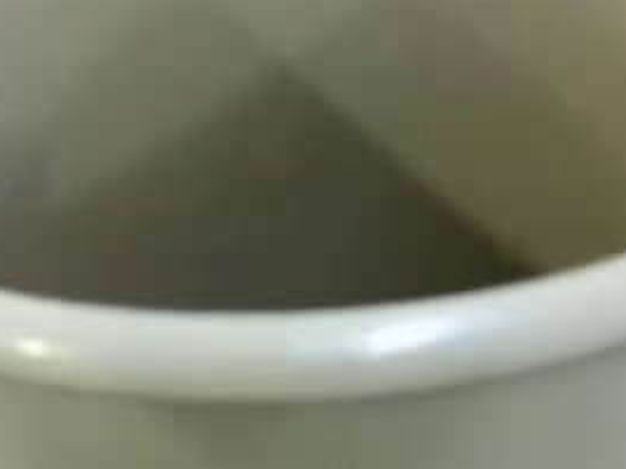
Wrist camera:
### does pixel (172, 158) sit further than 20 centimetres away from the lens
no

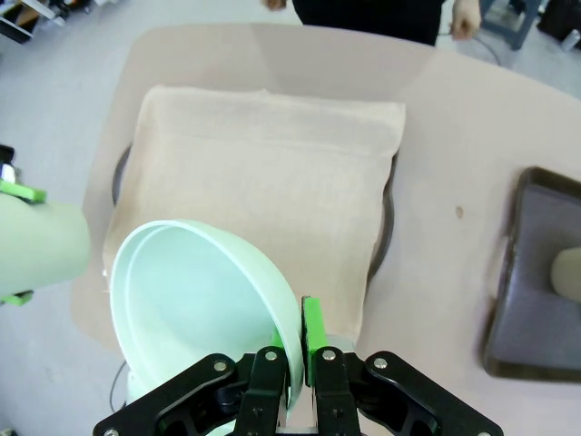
### does pixel (165, 394) sit further than 5.4 centimetres away from the lens
yes

